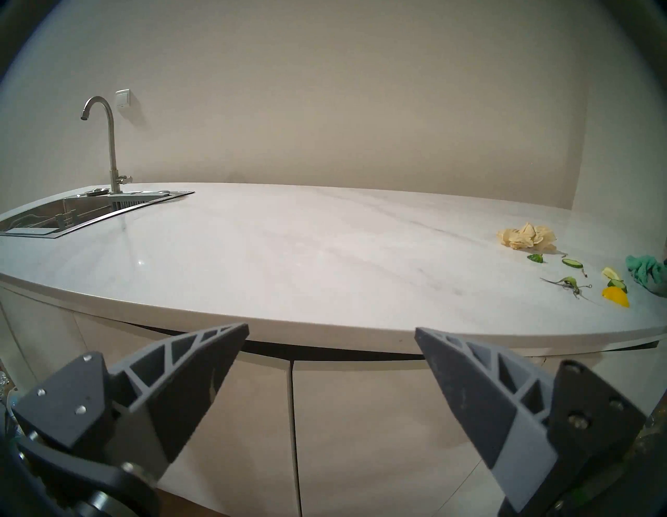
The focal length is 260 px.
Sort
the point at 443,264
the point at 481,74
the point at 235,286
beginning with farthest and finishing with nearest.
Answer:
the point at 481,74
the point at 443,264
the point at 235,286

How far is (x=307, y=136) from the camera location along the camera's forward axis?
1.01 metres

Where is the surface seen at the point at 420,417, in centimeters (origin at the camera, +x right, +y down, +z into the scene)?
(6.3, 11.4, 16.7)

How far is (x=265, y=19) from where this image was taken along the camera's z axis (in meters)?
0.83

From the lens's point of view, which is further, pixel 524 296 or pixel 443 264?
pixel 443 264

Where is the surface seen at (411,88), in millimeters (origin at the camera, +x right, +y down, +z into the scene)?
(316, -675, 942)

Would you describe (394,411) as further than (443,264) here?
No

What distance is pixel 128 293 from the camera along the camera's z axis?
19.0cm

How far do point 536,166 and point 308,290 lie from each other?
136.7cm

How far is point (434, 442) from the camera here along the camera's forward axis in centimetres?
17.0

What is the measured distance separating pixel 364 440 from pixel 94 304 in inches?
9.60

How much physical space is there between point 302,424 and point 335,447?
3.3 cm

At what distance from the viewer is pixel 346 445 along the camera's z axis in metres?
0.18

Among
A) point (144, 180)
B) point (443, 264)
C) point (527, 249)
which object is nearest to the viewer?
point (443, 264)

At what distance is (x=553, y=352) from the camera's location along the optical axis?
16.4cm

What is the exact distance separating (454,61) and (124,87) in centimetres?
142.8

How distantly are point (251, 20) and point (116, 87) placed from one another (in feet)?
2.23

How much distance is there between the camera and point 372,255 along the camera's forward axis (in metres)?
0.30

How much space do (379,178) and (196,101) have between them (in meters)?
0.84

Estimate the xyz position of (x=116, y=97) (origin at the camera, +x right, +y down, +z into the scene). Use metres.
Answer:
(-0.976, -0.723, 0.907)

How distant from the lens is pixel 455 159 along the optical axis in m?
1.04

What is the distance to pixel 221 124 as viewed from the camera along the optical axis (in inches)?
39.02
